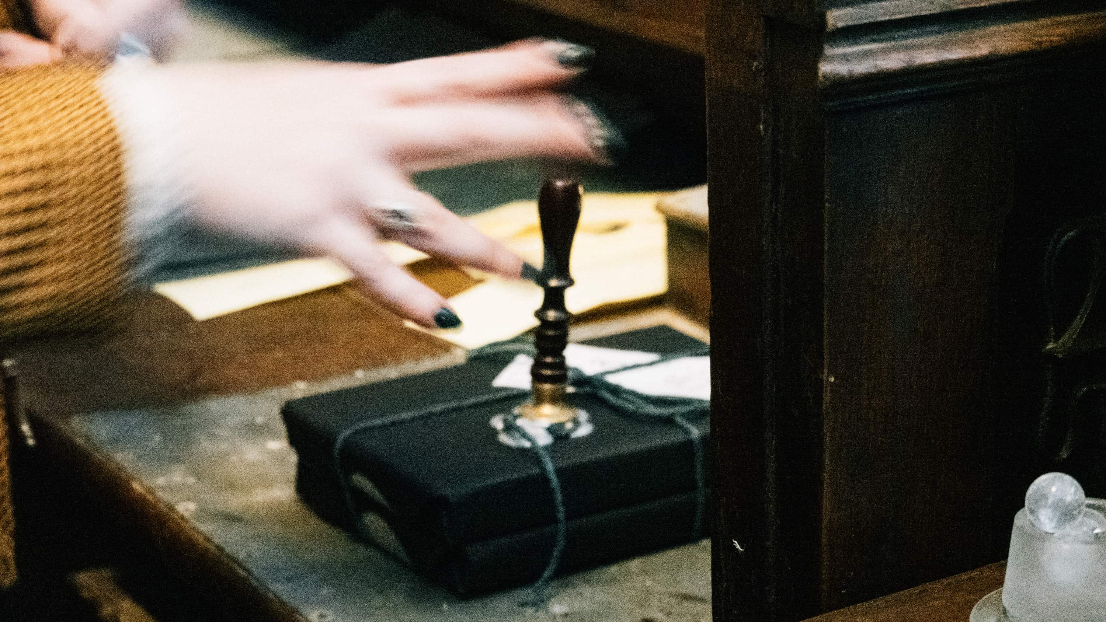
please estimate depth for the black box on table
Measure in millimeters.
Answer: 749
